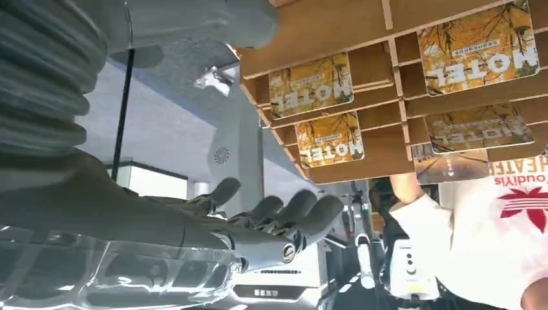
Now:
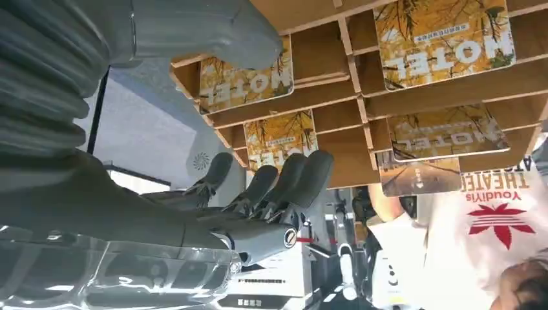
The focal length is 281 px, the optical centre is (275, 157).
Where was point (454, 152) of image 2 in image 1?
[485, 145]
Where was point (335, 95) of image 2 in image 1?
[379, 99]
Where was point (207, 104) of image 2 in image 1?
[278, 110]
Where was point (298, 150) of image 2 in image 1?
[344, 146]
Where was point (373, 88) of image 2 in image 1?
[413, 92]
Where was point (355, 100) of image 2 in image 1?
[396, 102]
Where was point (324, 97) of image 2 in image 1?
[369, 100]
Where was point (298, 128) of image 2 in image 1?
[344, 127]
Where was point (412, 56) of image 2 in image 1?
[450, 67]
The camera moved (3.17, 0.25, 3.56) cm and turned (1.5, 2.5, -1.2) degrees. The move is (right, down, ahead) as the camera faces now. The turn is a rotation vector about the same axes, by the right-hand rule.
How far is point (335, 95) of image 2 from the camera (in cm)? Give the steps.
Same point in image 1: (379, 99)
Lens distortion: small
Without the rotation = (379, 99) rotated by (-1.5, -2.5, 1.2) degrees = (366, 109)
Parallax in x = 366 - 335 = 31 px
Pixels from centre = 366 - 275 = 91 px
Depth = (focal length * move right - pixels from centre * move ahead) / parallax = (281 * 3.17 - 91 * 3.56) / 31 = (890.77 - 323.96) / 31 = 566.81 / 31 = 18.3 cm
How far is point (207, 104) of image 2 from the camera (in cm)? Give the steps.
Same point in image 1: (278, 110)
Lens distortion: small
Without the rotation = (278, 110) rotated by (-1.5, -2.5, 1.2) degrees = (267, 117)
Parallax in x = 267 - 207 = 60 px
Pixels from centre = 267 - 275 = -8 px
Depth = (focal length * move right - pixels from centre * move ahead) / parallax = (281 * 3.17 - (-8) * 3.56) / 60 = (890.77 - (-28.48)) / 60 = 919.25 / 60 = 15.3 cm
